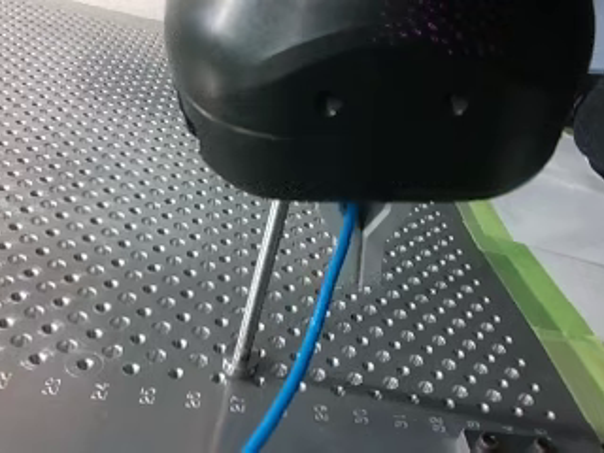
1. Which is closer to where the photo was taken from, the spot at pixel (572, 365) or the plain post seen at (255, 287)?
the plain post seen at (255, 287)
